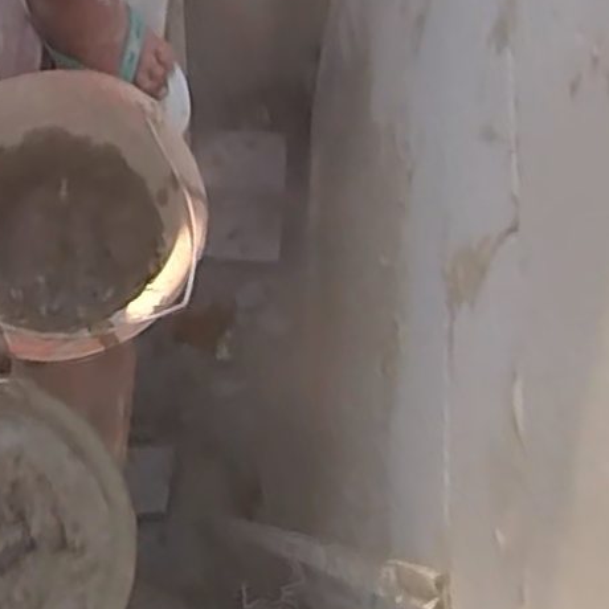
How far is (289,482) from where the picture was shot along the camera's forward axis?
2.393m

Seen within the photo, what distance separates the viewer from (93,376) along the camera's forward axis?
0.869 metres

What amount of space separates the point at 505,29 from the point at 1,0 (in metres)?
0.619

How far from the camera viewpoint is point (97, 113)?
790 mm

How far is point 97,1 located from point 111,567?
0.569 meters

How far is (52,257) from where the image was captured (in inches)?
34.55

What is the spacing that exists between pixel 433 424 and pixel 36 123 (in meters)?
0.446

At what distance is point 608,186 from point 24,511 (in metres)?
0.503

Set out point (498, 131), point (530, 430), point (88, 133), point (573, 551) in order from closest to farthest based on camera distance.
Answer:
point (573, 551) → point (530, 430) → point (498, 131) → point (88, 133)

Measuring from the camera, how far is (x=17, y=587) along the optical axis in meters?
0.662

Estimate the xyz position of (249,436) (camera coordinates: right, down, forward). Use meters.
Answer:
(-0.158, 0.372, 2.546)

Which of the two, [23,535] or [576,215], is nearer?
[576,215]

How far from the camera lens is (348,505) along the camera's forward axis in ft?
7.334

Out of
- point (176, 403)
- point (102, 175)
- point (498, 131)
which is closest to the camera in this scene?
point (498, 131)

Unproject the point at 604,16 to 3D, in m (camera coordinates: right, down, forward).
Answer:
(0.148, -0.143, 0.449)

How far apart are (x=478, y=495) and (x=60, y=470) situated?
0.321m

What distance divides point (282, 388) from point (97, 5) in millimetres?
1752

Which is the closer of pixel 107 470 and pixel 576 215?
pixel 576 215

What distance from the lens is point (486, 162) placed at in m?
0.660

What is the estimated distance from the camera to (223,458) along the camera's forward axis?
8.376 ft

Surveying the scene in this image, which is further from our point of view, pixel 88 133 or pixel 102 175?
pixel 102 175

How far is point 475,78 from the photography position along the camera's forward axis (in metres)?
0.705

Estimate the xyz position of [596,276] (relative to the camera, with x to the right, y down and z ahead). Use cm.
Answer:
(14.2, -1.4, 44.8)
